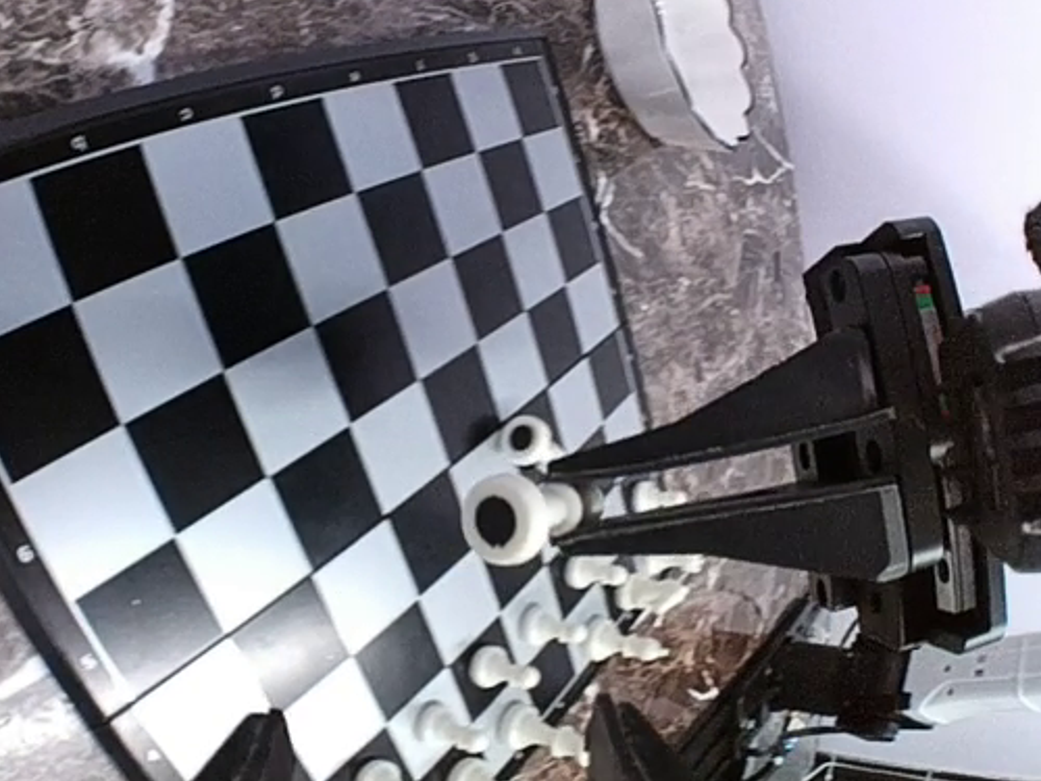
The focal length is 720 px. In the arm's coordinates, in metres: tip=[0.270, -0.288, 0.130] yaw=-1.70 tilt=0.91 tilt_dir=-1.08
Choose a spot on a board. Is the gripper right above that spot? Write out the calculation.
Board: at (217, 328)
Spot straight below the gripper: (143, 601)
Gap right in the picture ≈ 0.022 m
Gap up in the picture ≈ 0.069 m
Picture right, in the arm's axes = (cos(yaw), sin(yaw)) = (cos(-1.70), sin(-1.70)) = (-0.129, -0.992)
Picture up, in the arm's axes = (-sin(yaw), cos(yaw)) = (0.992, -0.129)
Move = gap right * picture right + gap up * picture up = 0.022 * (-0.129, -0.992) + 0.069 * (0.992, -0.129) = (0.066, -0.031) m
Goal = tip + move = (0.270, -0.288) + (0.066, -0.031) = (0.336, -0.319) m
Length of the move = sqrt(0.066^2 + (-0.031)^2) = 0.073 m
Lined up (within 0.02 m)? 0.073 >= 0.02, so no
